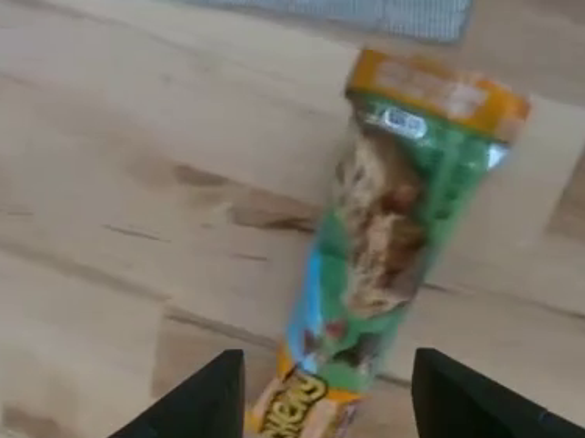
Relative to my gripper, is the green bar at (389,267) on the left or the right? Right, no doubt.
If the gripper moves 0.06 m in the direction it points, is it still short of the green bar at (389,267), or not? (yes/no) no
